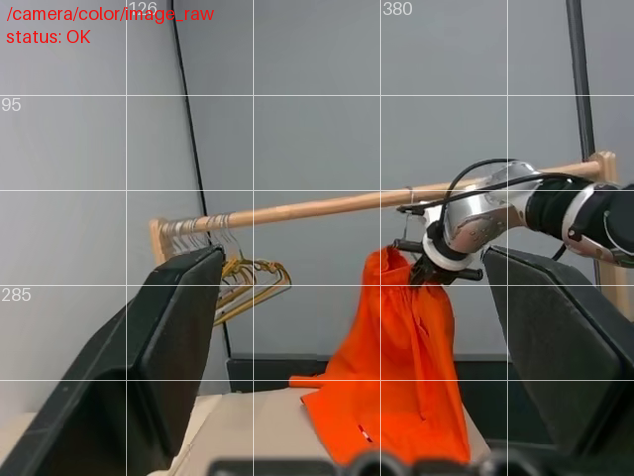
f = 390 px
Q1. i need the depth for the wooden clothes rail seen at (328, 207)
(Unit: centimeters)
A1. ~68.8 centimeters

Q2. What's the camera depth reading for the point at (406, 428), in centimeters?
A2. ~51.1 centimeters

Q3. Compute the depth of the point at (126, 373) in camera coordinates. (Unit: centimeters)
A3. ~6.0 centimeters

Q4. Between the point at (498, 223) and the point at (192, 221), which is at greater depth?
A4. the point at (192, 221)

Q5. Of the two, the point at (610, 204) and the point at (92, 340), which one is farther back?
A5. the point at (610, 204)

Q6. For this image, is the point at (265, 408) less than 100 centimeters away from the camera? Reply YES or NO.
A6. YES

